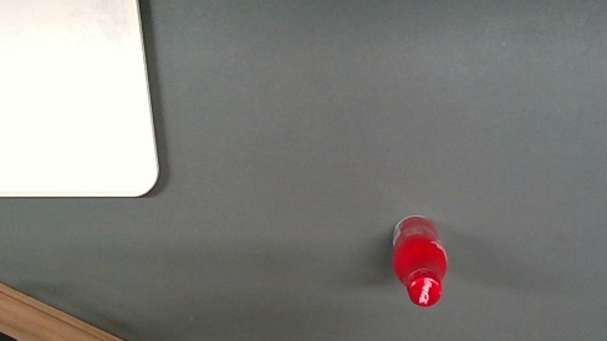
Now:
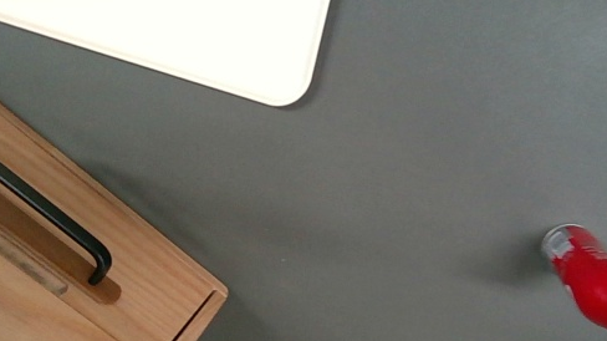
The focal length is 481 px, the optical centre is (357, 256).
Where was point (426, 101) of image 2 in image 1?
[251, 155]
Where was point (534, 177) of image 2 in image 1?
[362, 187]
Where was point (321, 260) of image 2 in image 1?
[222, 310]
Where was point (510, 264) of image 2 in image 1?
[376, 266]
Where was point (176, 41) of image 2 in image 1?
[54, 171]
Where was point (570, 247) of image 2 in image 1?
[399, 234]
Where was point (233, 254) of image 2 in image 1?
[151, 326]
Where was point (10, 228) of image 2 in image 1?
out of view
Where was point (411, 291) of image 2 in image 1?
[304, 315]
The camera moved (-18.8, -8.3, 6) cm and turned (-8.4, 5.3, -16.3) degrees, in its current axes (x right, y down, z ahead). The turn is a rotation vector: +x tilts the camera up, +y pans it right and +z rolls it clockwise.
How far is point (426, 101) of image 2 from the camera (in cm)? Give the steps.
In image 1: (251, 155)
Lens distortion: small
Without the rotation = (251, 155) rotated by (8.4, -5.3, 16.3) degrees = (243, 41)
Shift in x = 243 - 426 = -183 px
Pixels from centre = 243 - 357 = -114 px
Depth = (focal length * move right - pixels from centre * move ahead) / shift = (481 * (-18.8) - (-114) * 6) / (-183) = (-9042.8 - (-684)) / (-183) = -8358.8 / (-183) = 45.7 cm
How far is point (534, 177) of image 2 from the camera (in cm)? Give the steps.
In image 1: (362, 187)
Lens distortion: small
Without the rotation = (362, 187) rotated by (8.4, -5.3, 16.3) degrees = (347, 112)
Shift in x = 347 - 534 = -187 px
Pixels from centre = 347 - 357 = -10 px
Depth = (focal length * move right - pixels from centre * move ahead) / shift = (481 * (-18.8) - (-10) * 6) / (-187) = (-9042.8 - (-60)) / (-187) = -8982.8 / (-187) = 48.0 cm
